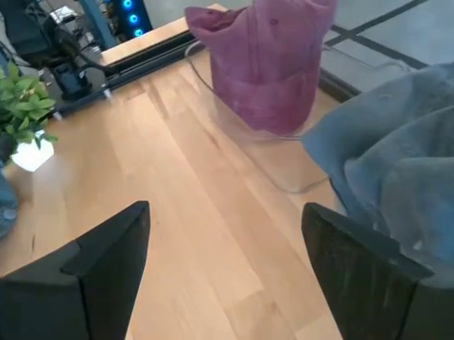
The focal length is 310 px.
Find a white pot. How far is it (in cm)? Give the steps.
Position in the image: (29, 156)
Endpoints: (18, 165), (45, 141)
Apparent span = sqrt((45 - 18)**2 + (165 - 141)**2) = 36 px
True span ~ 5.7 cm
Distance from the camera = focal length * true span / apparent span = 310 * 5.7 / 36 = 49.1 cm
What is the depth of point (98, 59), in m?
0.681
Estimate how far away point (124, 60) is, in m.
0.651
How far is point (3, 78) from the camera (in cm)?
42.2
